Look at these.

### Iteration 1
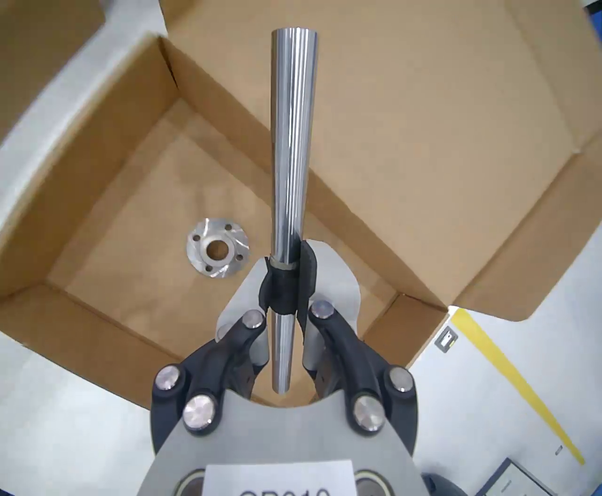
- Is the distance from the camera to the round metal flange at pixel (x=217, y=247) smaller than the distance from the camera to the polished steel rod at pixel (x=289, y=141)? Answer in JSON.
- {"answer": false}
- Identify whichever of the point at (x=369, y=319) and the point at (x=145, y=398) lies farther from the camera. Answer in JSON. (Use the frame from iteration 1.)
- {"answer": "point at (x=369, y=319)"}

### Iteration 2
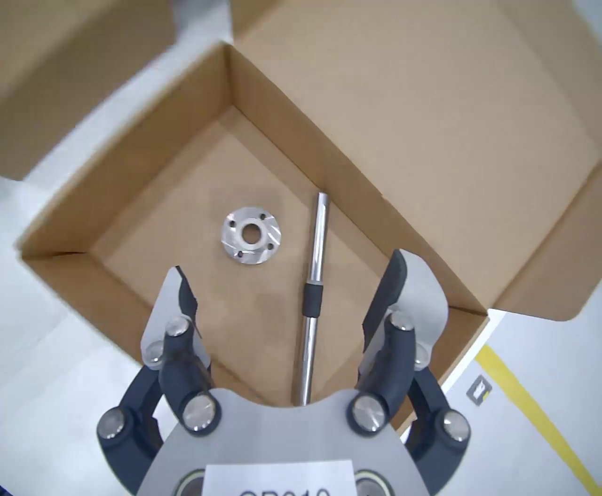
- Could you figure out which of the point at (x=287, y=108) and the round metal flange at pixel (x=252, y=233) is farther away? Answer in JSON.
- {"answer": "round metal flange at pixel (x=252, y=233)"}
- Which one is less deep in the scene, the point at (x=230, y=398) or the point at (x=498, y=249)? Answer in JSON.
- {"answer": "point at (x=230, y=398)"}
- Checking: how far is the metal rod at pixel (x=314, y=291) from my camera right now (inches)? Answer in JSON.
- {"answer_in": 8.8}
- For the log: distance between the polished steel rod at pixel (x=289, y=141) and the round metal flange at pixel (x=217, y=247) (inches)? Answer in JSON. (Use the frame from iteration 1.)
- {"answer_in": 6.1}
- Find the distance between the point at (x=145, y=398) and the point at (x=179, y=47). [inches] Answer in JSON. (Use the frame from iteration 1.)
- {"answer_in": 10.1}
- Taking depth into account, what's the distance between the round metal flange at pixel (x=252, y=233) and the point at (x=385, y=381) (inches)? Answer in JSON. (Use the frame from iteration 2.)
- {"answer_in": 7.2}
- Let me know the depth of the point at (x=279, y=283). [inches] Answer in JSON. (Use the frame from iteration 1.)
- {"answer_in": 4.6}
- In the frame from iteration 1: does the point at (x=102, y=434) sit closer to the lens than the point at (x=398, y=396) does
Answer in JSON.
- {"answer": false}
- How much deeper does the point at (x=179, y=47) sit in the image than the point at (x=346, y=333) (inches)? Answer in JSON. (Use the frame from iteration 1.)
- {"answer_in": 2.0}
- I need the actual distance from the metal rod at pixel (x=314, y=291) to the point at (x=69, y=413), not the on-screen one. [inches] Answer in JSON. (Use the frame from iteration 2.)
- {"answer_in": 10.7}
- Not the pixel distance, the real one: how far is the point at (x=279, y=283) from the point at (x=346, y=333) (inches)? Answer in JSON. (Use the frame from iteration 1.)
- {"answer_in": 1.9}
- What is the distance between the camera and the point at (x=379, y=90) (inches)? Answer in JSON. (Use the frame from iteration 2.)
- {"answer_in": 6.7}
